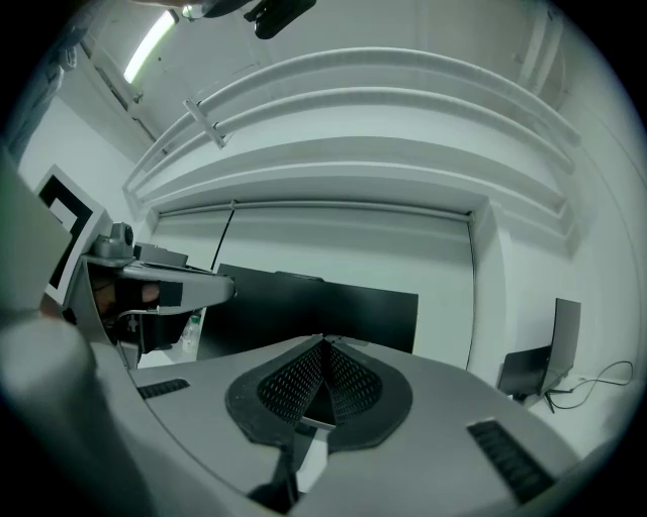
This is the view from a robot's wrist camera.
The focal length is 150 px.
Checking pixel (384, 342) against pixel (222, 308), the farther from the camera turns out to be pixel (222, 308).
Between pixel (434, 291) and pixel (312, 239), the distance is 72.9 cm.
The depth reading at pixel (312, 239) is 90.5 cm.
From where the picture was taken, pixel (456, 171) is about 66.0 cm away.
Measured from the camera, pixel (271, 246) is 95.2 cm away.
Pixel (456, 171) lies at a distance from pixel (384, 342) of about 104.1 cm.
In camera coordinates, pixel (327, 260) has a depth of 85.0 cm.
